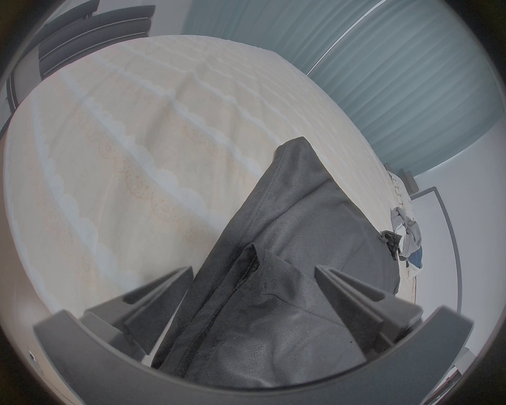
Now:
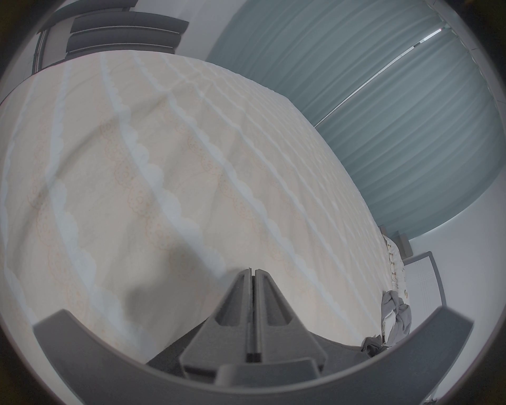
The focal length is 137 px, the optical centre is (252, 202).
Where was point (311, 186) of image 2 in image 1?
[313, 114]
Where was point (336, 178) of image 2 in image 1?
[333, 114]
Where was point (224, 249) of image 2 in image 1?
[276, 133]
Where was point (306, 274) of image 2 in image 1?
[321, 158]
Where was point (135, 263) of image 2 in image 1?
[240, 133]
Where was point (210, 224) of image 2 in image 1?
[265, 122]
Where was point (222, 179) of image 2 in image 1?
[261, 105]
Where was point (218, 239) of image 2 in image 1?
[271, 128]
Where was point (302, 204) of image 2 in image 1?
[309, 123]
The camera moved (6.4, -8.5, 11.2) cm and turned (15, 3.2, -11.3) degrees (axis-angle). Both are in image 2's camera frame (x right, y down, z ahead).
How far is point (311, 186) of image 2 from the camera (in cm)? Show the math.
Same point in image 1: (313, 114)
Lens distortion: too large to triangulate
Depth by eye ≈ 27.8 cm
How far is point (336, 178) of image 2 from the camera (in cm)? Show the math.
Same point in image 1: (333, 114)
Lens distortion: too large to triangulate
Depth by eye ≈ 47.4 cm
